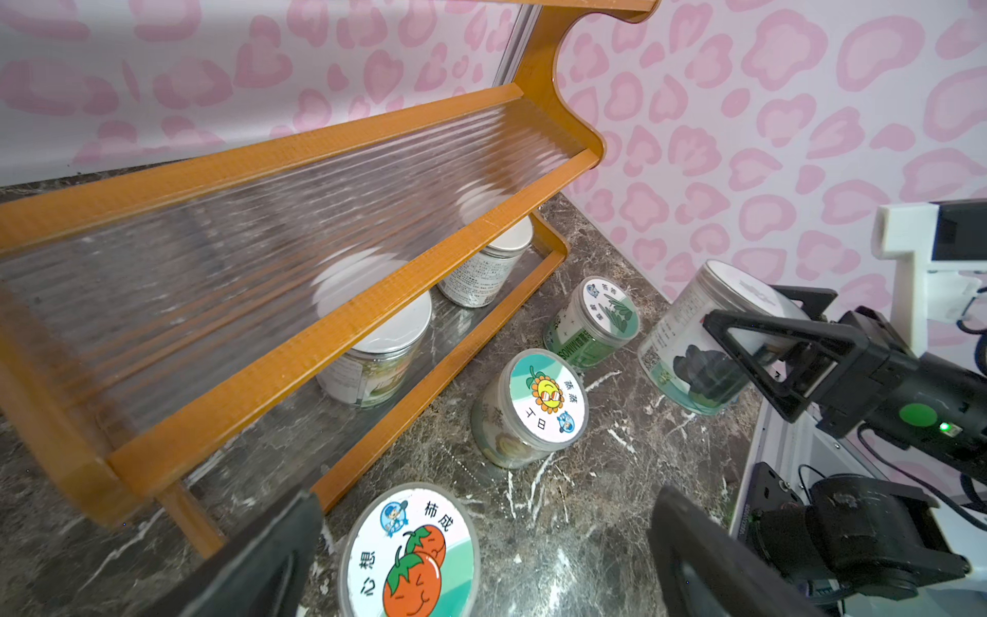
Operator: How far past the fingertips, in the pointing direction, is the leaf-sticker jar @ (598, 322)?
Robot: about 266 mm
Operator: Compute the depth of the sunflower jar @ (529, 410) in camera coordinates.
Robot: about 288 mm
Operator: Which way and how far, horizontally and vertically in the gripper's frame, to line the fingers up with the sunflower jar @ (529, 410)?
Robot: 39 mm right / 113 mm down
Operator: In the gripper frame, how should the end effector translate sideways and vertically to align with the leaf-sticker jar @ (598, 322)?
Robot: 126 mm right / 95 mm down
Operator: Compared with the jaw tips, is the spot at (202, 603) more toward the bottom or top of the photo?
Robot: bottom
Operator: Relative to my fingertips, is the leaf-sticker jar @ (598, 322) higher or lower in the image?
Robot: higher
